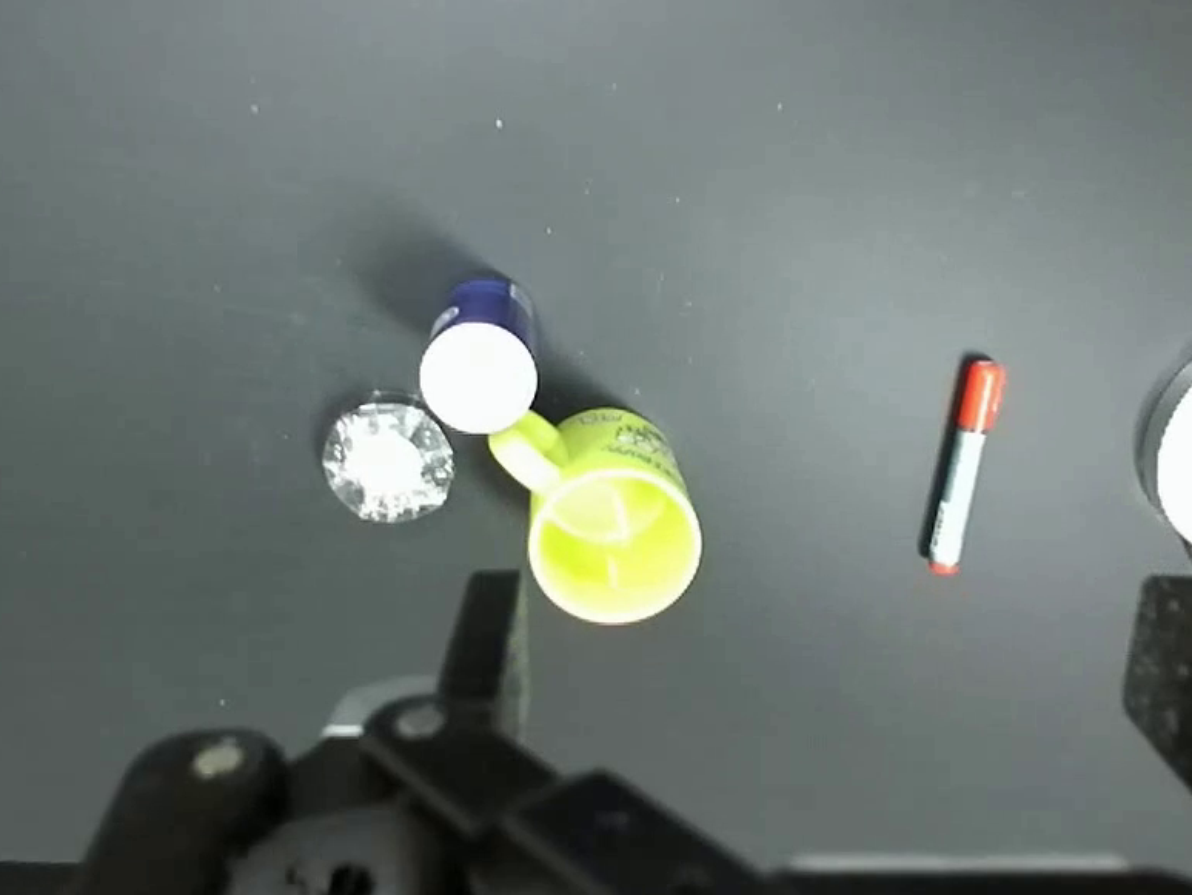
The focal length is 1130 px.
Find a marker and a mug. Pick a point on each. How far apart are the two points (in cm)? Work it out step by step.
Marker: pixel (983, 375), depth ≈ 63.8 cm
Mug: pixel (613, 526), depth ≈ 63.6 cm
Offset across the image ≈ 22.5 cm
Depth offset = 63.8 − 63.6 = 0.2 cm
Distance = √(offset across the image² + depth offset²) = √(22.5² + 0.2²) = 22.5 cm
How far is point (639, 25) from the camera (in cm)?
56.3
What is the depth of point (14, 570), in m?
0.652
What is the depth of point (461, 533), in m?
0.664
